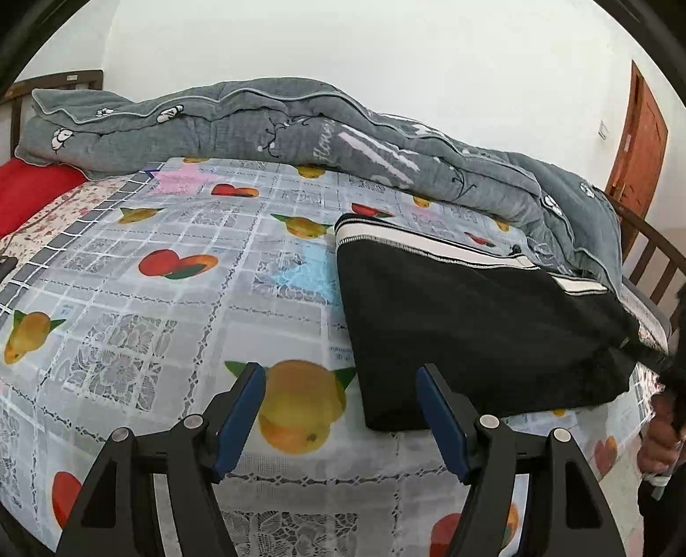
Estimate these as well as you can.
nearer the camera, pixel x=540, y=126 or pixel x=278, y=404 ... pixel x=278, y=404
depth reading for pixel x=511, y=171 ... 54 cm
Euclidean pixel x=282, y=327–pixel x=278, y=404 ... 6 cm
